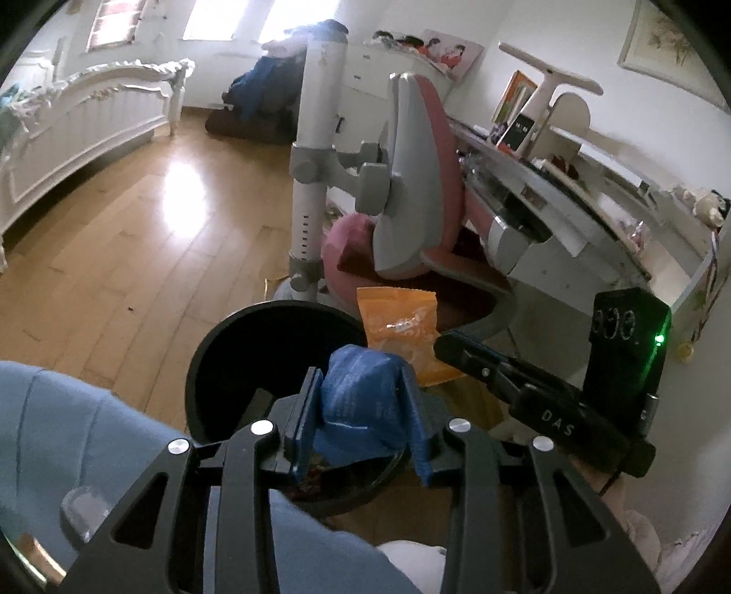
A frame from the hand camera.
crumpled blue wrapper (x, y): (361, 407)
depth margin the surface at (383, 101) over the surface at (527, 198) (millimetres): 1327
depth at the wooden floor @ (137, 238) (millimetres): 893
camera range to the surface at (386, 190) (millimetres): 455
cluttered desk position in the image: (570, 201)
distance camera to the round black trash bin (millimetres): 381
